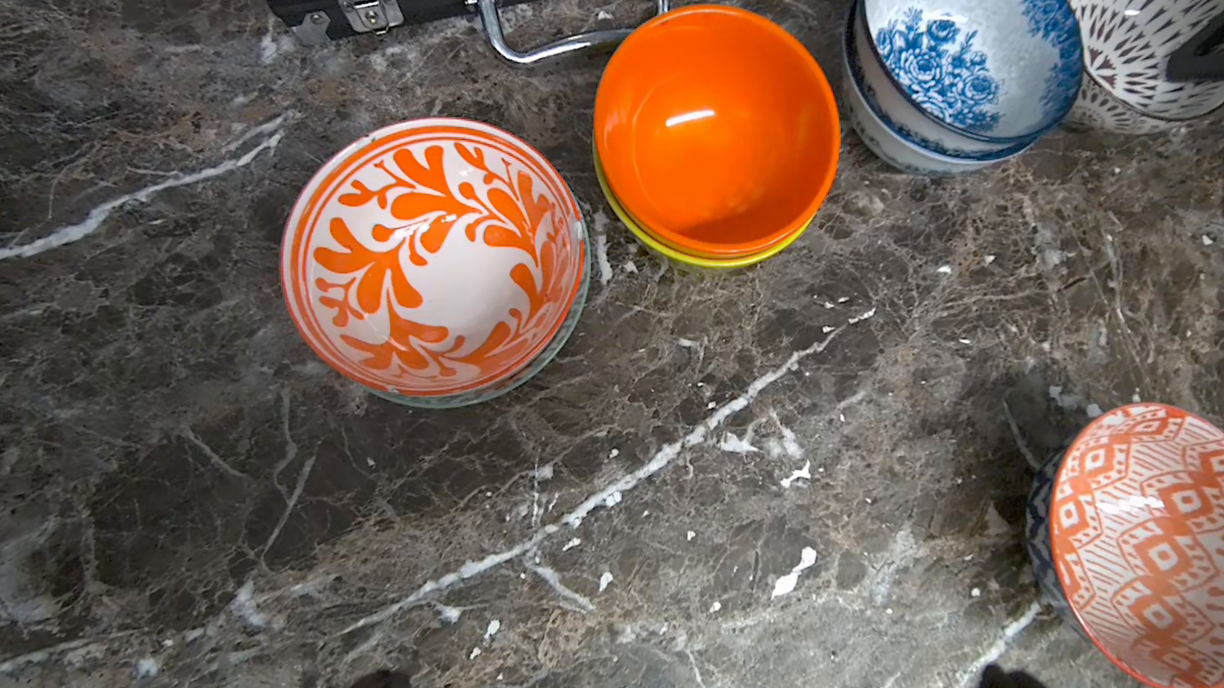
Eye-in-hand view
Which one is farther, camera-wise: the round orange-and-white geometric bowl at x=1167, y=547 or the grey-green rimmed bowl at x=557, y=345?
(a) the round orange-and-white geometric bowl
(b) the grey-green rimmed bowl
a
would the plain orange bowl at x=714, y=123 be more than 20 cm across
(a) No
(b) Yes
a
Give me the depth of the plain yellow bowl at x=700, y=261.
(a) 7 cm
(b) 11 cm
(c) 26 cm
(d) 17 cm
c
